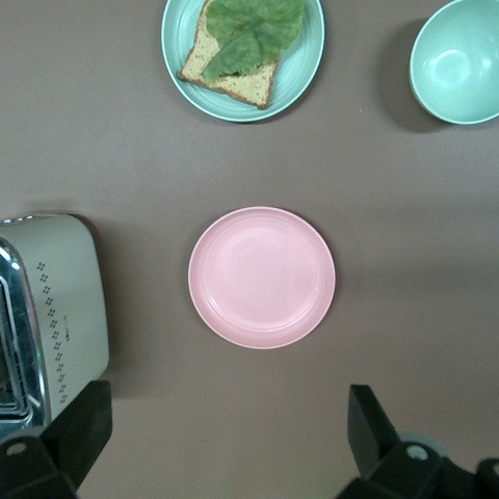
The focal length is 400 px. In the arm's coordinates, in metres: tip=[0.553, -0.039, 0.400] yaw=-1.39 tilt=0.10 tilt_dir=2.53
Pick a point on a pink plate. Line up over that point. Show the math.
Pink plate: at (260, 270)
Where the gripper would land: (269, 252)
Error right in the image ≈ -0.014 m
Error up in the image ≈ -0.025 m
Image right, in the arm's axes = (cos(yaw), sin(yaw)) = (cos(-1.39), sin(-1.39)) = (0.180, -0.984)
Image up, in the arm's axes = (-sin(yaw), cos(yaw)) = (0.984, 0.180)
Move = error right × image right + error up × image up = -0.014 × (0.180, -0.984) + (-0.025) × (0.984, 0.180) = (-0.027, 0.009) m
Goal = tip + move = (0.553, -0.039) + (-0.027, 0.009) = (0.526, -0.030) m
Distance to move = √((-0.027)² + 0.009²) = 0.028 m
Lined up to begin with (within 0.02 m)? 0.028 ≥ 0.02, so no
